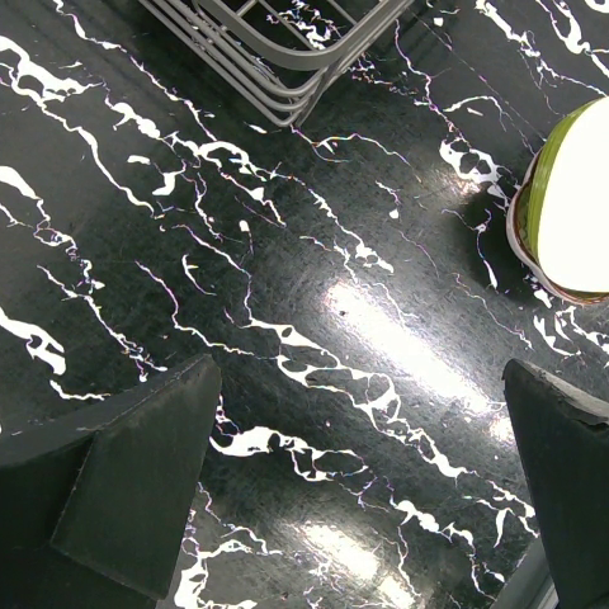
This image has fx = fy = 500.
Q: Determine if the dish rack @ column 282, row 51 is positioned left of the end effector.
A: Yep.
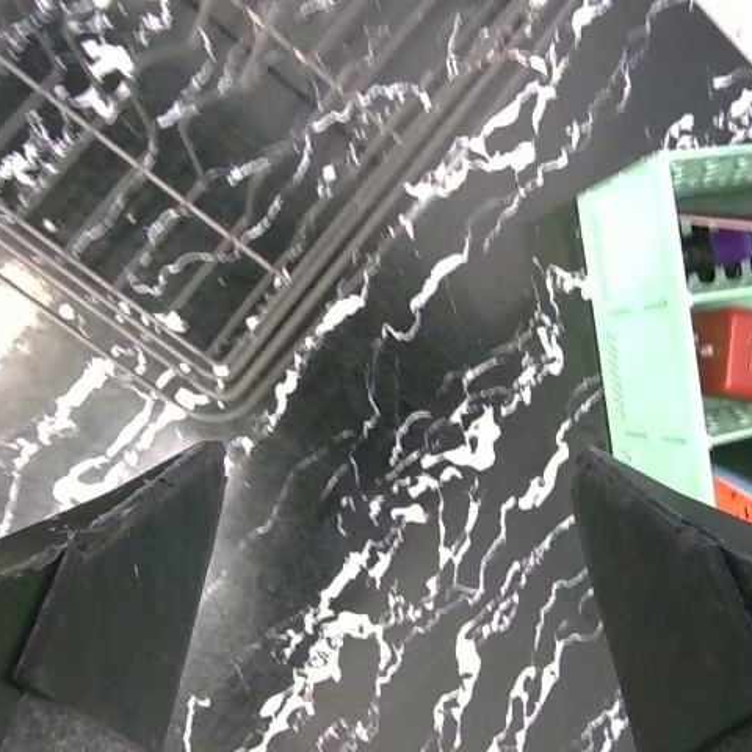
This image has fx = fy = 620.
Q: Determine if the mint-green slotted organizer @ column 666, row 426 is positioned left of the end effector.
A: Nope.
